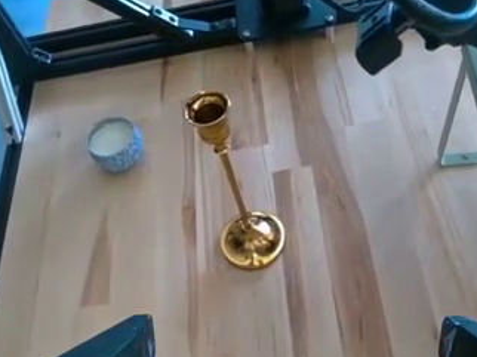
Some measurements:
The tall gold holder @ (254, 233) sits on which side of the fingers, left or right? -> left
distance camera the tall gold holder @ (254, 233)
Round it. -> around 49 centimeters
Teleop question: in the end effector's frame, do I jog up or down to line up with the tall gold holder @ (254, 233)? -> down
